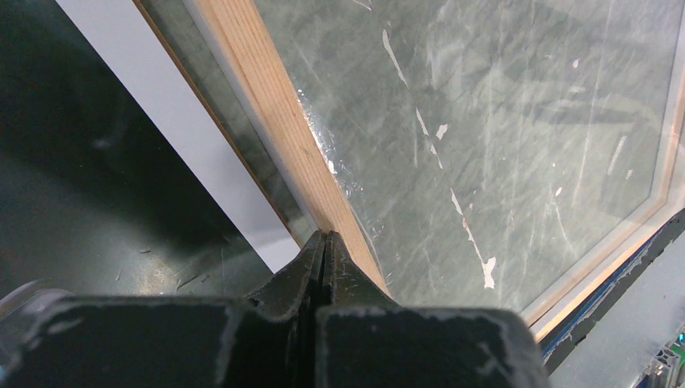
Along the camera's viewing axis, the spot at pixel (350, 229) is 16.1 cm out.
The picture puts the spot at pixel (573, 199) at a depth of 28.2 cm.
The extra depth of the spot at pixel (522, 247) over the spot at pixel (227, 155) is 14.1 cm.
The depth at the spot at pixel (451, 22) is 16.3 cm.
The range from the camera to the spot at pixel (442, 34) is 16.3 cm.
